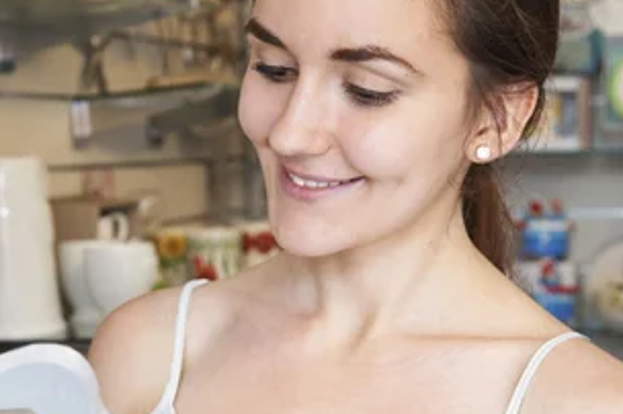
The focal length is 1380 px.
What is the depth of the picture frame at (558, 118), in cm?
349.1
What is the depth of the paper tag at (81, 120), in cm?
268.0
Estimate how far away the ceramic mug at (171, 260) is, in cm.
254.5
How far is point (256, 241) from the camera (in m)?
2.715
